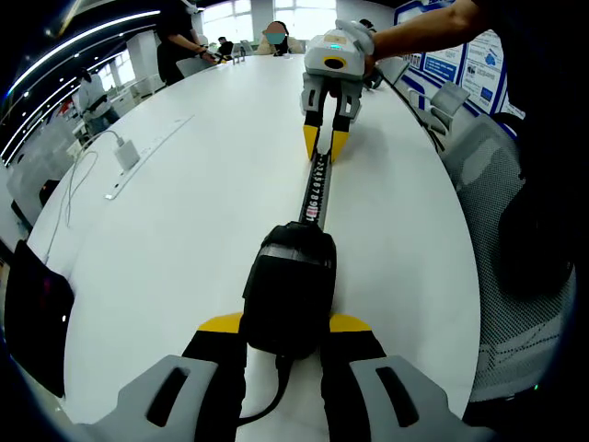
<question>In this picture, how far from the camera is the point at (262, 88)?</question>
<answer>approximately 50.8 centimeters</answer>
<question>Looking at this photo, what's the depth of the point at (319, 262)?</question>
<answer>approximately 8.9 centimeters</answer>
<question>Can you tell how far the point at (322, 176) is from the camera?</question>
<answer>approximately 24.1 centimeters</answer>
<question>How far is the point at (424, 289) from me, looking through this camera?</question>
<answer>approximately 16.5 centimeters</answer>
